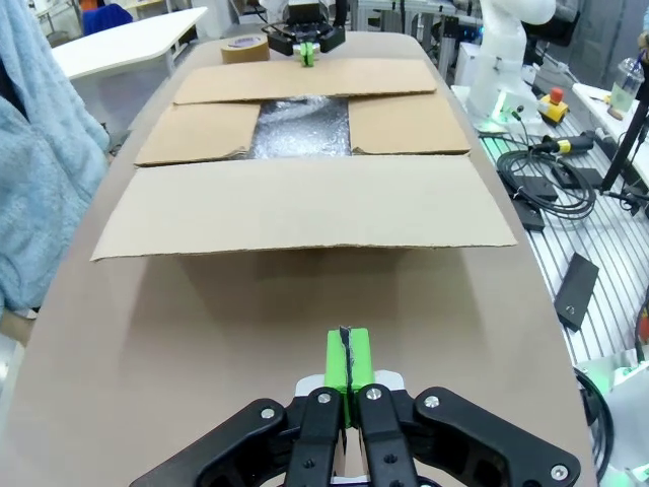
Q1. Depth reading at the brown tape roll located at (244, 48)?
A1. 66.3cm

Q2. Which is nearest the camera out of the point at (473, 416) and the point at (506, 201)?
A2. the point at (473, 416)

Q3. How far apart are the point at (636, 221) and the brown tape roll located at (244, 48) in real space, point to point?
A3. 94.0cm

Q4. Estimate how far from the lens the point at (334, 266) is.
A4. 38.5cm

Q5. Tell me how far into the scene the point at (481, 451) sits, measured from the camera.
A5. 7.8cm

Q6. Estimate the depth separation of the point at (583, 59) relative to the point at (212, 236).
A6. 236.9cm

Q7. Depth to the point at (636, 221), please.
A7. 61.8cm

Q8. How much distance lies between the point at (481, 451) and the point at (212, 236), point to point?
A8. 23.6cm

